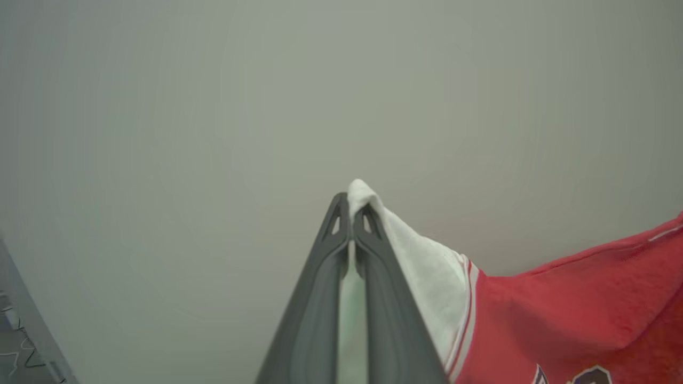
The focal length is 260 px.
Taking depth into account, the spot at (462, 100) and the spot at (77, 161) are 17.4 inches apart.
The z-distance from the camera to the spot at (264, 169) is 11.8 inches.
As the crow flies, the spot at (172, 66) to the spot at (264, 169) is 5.9 inches.
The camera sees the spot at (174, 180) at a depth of 11.4 inches.
